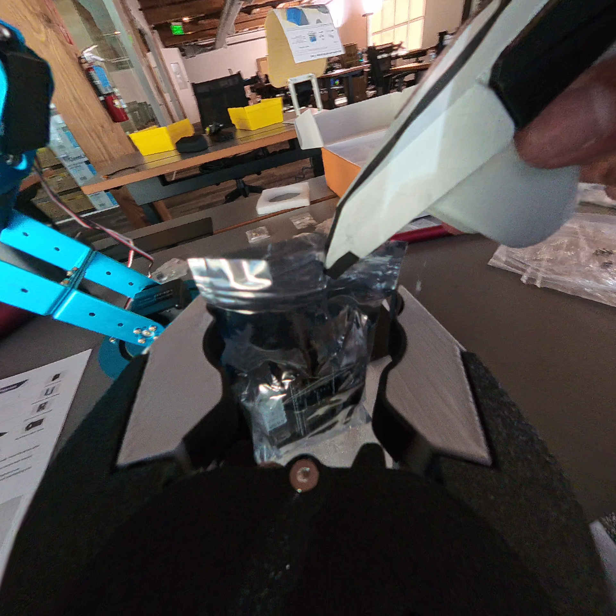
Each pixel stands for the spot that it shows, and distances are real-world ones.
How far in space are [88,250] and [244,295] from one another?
0.567 ft

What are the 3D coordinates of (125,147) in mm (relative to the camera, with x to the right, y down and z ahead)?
(-1461, -1282, 2067)

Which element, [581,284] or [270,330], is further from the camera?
[581,284]

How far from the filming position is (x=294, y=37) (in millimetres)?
1031

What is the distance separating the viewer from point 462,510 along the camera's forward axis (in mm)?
47

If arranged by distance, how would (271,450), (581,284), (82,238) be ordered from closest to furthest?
(271,450) → (581,284) → (82,238)

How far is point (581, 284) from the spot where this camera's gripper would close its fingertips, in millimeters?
314

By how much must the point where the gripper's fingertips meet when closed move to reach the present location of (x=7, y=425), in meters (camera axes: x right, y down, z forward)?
(-0.322, 0.141, 0.125)

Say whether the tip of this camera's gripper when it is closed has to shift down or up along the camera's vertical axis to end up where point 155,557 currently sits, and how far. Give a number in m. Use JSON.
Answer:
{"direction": "down", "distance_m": 0.054}

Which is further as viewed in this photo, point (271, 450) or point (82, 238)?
point (82, 238)

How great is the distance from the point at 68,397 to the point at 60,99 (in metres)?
2.573

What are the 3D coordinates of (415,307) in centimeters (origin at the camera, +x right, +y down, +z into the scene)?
(4.6, 0.0, 11.1)

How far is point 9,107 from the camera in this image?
0.113 meters

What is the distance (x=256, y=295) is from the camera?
0.327ft

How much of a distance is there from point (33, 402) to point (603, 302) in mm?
619

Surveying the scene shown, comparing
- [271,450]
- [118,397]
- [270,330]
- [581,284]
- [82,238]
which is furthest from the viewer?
[82,238]

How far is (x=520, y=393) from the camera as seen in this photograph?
0.211 meters

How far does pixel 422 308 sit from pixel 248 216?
1.834ft

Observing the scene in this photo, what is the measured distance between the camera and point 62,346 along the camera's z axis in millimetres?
360

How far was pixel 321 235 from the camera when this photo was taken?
0.345 feet

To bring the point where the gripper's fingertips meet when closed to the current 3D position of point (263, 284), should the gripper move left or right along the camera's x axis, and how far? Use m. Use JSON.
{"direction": "left", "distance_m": 0.017}

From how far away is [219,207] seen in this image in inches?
26.50

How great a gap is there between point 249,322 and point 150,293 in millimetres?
156

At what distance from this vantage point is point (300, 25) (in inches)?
41.04

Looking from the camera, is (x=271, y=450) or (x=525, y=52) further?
(x=271, y=450)

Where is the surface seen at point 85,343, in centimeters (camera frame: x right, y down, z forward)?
(-30.9, 4.9, 35.9)

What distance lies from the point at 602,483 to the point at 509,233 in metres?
0.199
